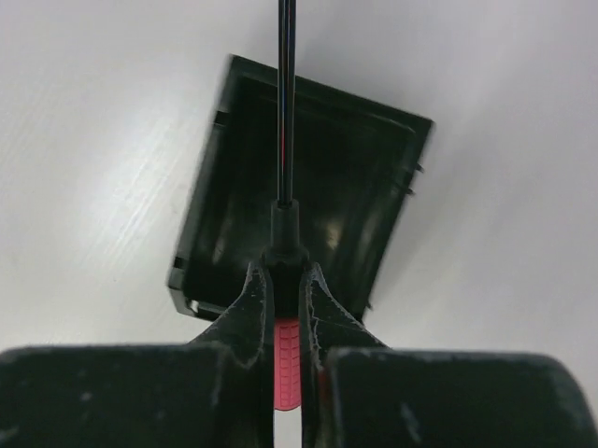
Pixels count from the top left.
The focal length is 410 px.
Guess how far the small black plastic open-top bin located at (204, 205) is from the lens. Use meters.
0.254 meters
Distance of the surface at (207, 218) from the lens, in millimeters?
285 millimeters
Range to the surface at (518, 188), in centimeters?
30.6 centimeters
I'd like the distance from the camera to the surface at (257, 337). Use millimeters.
81 millimeters
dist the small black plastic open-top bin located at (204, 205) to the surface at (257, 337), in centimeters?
18.4 centimeters
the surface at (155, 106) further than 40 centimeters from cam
nope
